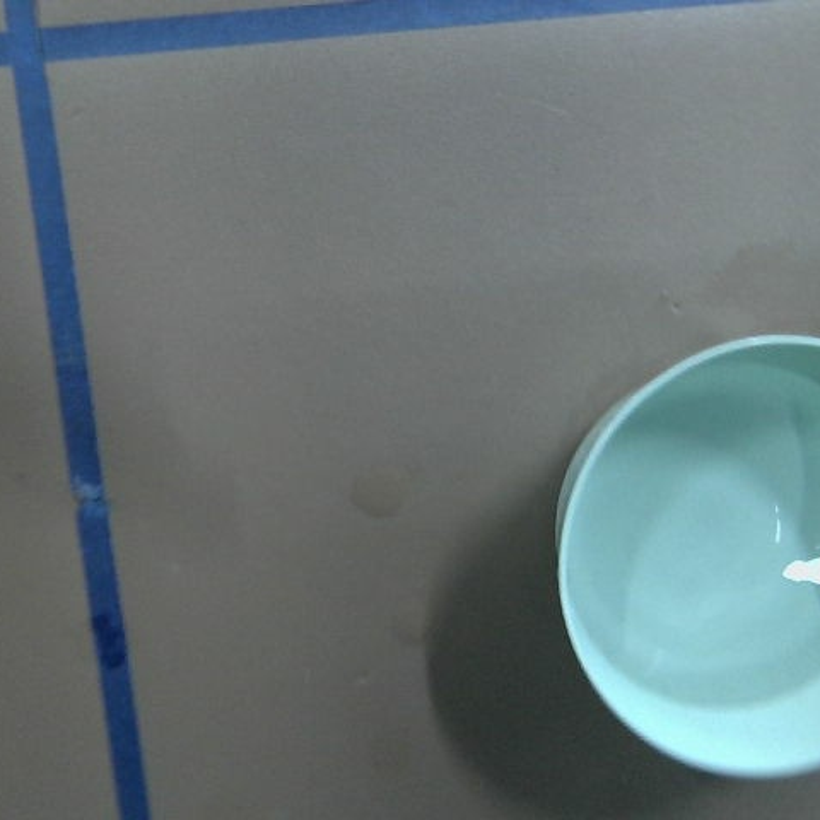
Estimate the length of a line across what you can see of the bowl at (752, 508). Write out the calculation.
Actual size: about 12.2 cm
Edge pixels: (750, 339), (750, 776)
Size in the image = 776 - 339 = 437 px
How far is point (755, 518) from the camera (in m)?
0.25
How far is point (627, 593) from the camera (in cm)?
25.1
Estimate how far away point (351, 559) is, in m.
0.25
